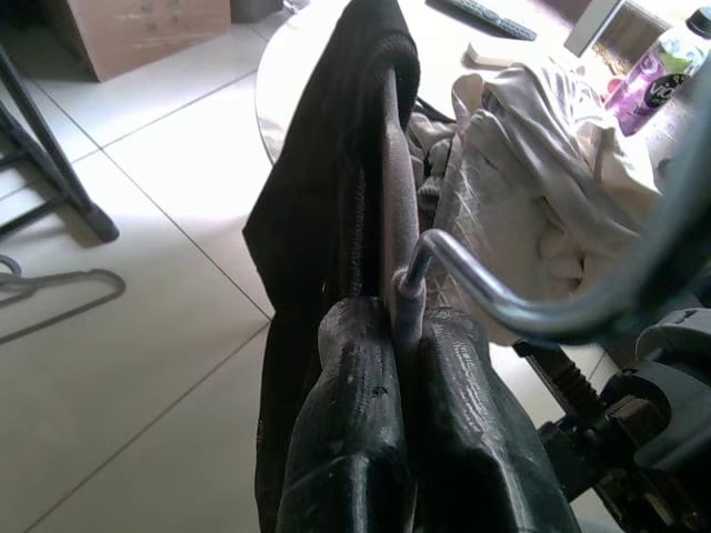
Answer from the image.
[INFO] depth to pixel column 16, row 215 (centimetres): 83.8
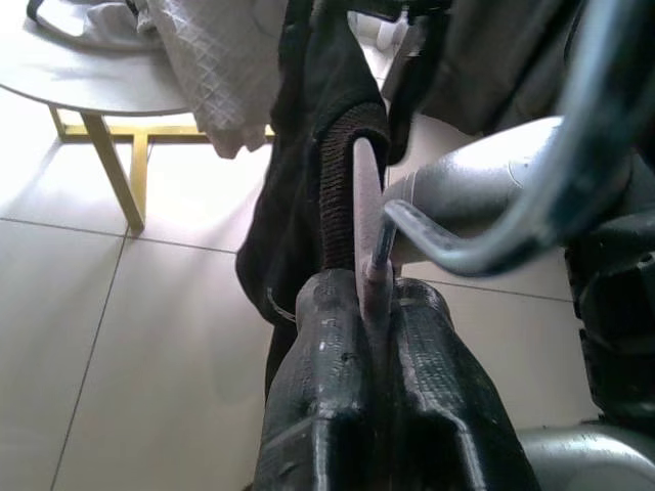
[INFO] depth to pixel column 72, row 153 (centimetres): 89.4
